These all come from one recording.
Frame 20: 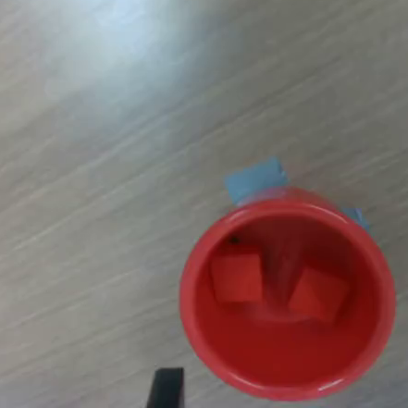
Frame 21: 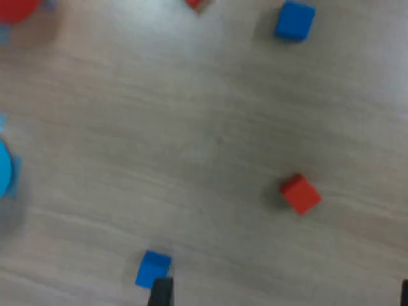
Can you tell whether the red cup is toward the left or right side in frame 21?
left
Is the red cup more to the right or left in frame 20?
right
